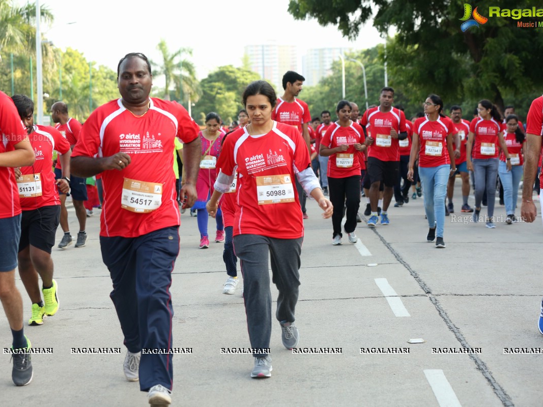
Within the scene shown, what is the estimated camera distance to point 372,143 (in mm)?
13029

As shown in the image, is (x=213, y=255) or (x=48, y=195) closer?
(x=48, y=195)

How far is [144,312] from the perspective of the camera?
4485 millimetres

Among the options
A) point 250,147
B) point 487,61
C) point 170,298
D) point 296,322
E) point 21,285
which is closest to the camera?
point 170,298

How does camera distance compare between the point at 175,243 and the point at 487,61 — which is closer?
the point at 175,243

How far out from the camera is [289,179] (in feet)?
17.6

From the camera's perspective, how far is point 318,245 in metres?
11.1

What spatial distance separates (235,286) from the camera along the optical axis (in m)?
7.98

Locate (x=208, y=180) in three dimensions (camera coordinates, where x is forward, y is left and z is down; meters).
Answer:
(11.13, 0.90, -0.32)

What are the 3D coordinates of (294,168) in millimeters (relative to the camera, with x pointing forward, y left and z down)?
(5468, -164, -248)

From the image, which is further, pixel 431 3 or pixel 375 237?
pixel 431 3

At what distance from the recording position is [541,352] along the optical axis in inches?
215

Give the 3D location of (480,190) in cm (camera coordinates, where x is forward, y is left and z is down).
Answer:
(1349, -362, -23)

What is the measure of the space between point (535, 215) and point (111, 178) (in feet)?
11.0

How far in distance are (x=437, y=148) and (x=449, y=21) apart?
48.1 feet

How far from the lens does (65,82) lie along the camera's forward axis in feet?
226

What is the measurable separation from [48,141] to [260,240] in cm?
389

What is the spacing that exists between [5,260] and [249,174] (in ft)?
5.54

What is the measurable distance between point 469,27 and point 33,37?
25531 mm

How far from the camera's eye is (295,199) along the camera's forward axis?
5.42 meters

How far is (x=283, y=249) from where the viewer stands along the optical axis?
535 centimetres

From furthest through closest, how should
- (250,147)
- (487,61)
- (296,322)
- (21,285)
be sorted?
(487,61) → (21,285) → (296,322) → (250,147)

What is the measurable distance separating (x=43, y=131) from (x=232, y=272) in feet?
8.37
